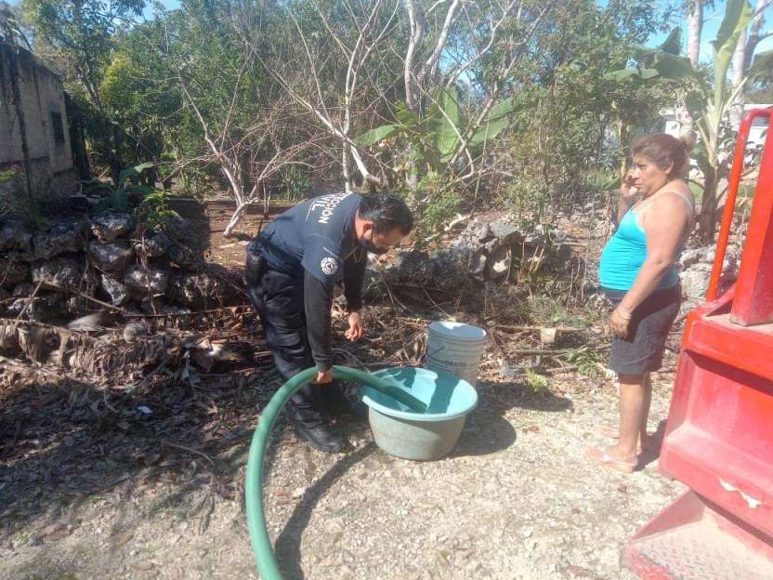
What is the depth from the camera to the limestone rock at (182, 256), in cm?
480.5
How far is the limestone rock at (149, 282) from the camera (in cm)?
451.6
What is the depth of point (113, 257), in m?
4.512
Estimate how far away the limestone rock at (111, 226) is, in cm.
459.8
